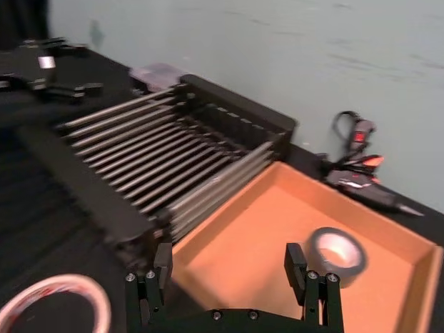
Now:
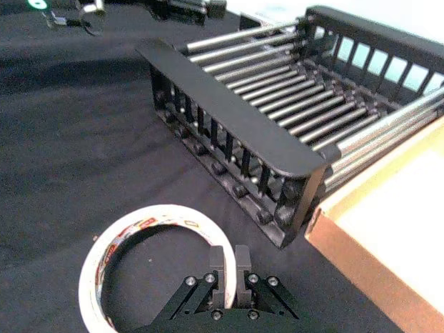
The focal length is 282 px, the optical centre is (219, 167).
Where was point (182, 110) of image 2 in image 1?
hidden
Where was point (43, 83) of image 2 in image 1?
out of view
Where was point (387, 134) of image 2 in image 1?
[220, 188]
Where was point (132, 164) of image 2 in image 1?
[22, 233]
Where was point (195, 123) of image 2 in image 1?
hidden
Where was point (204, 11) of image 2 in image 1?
[81, 94]
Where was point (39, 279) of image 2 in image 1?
out of view
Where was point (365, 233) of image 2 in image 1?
[216, 263]
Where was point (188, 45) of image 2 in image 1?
[67, 124]
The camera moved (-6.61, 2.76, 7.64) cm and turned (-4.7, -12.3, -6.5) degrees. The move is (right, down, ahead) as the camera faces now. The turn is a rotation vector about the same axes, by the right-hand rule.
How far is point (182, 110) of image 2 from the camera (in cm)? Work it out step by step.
Match in image 1: hidden, so can't triangulate
Depth by eye ~ 31.9 cm
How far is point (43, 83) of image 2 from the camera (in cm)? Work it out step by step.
Match in image 1: out of view, so can't triangulate
Depth by eye ~ 38.3 cm
